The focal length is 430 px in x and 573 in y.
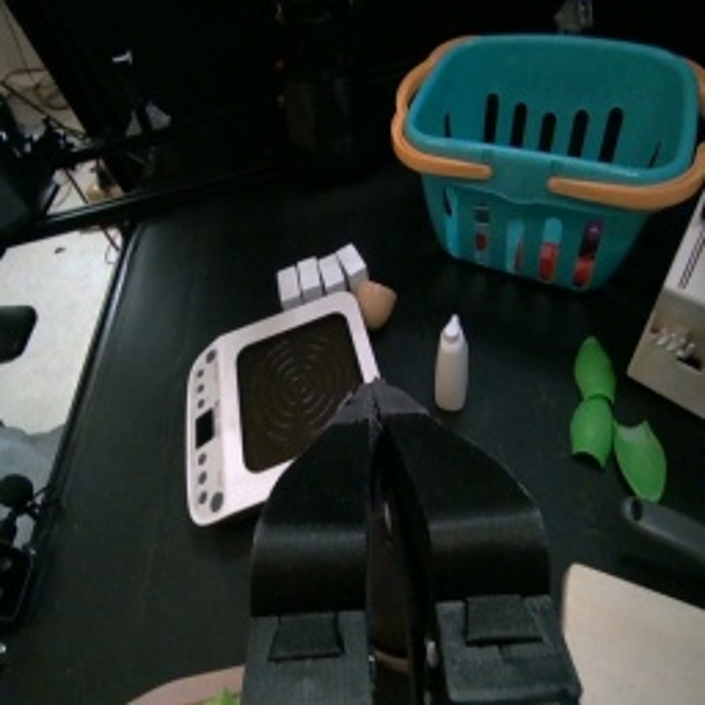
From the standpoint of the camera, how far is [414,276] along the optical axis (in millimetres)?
513

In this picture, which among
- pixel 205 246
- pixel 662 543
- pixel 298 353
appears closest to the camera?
pixel 662 543

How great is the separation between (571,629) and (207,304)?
46.4 cm

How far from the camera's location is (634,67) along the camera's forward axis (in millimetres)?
421

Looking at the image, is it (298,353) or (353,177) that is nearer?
(298,353)

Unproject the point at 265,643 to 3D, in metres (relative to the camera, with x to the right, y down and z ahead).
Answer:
(-0.014, 0.035, 0.069)

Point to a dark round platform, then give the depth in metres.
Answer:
(276, 403), 0.404 metres

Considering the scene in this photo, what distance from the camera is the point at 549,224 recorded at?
405mm

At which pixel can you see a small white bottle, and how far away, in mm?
[453, 362], 375 mm

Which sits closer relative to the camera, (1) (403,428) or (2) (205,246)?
(1) (403,428)

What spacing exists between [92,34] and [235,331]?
633mm

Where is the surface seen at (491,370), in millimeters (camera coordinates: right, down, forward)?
(135, 15, 426)

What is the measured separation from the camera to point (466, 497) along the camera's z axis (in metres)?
0.080

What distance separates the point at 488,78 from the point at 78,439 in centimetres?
54.3

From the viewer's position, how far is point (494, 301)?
18.63 inches

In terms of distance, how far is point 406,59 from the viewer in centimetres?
74.6

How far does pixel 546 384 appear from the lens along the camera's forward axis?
16.09 inches

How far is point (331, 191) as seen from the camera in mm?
634

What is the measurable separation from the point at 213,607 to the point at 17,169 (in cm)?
64.2
